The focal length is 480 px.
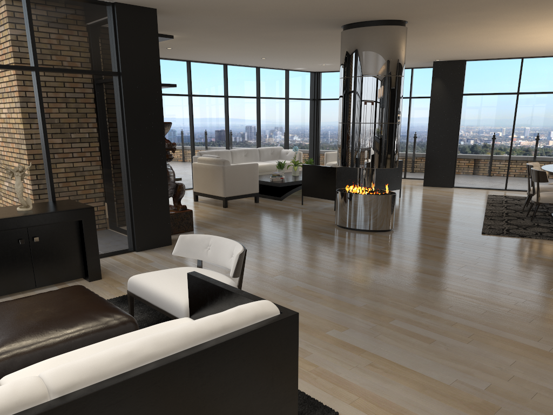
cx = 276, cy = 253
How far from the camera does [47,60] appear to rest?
478 centimetres

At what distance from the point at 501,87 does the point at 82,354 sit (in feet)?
34.4

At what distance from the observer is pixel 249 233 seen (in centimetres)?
670

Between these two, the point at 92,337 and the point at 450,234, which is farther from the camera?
the point at 450,234

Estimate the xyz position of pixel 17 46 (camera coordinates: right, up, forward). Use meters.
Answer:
(-2.49, 1.99, 4.58)

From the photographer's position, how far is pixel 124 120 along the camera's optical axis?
5.36 metres

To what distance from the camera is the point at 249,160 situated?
11403 millimetres

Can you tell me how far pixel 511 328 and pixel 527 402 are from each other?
1054 millimetres

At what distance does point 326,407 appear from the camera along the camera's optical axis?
264 cm

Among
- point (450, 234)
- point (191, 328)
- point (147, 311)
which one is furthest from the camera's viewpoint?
point (450, 234)

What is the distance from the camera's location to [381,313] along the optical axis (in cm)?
394

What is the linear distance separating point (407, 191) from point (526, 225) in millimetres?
3559

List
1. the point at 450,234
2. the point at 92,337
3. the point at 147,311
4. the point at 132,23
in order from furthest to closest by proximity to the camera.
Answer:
the point at 450,234
the point at 132,23
the point at 147,311
the point at 92,337

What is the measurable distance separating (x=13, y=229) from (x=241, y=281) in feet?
7.40

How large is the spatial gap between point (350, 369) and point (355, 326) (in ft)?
2.22

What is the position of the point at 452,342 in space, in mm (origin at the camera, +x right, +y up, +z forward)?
(1269, -645, 3431)

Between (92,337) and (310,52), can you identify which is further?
(310,52)

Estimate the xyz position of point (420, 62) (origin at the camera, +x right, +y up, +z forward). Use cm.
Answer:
(321, 426, 1064)

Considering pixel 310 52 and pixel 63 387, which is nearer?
pixel 63 387

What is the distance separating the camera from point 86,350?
2.23 metres

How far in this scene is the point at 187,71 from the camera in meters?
10.3

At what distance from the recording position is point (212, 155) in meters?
10.2

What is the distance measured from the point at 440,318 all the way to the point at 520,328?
59cm
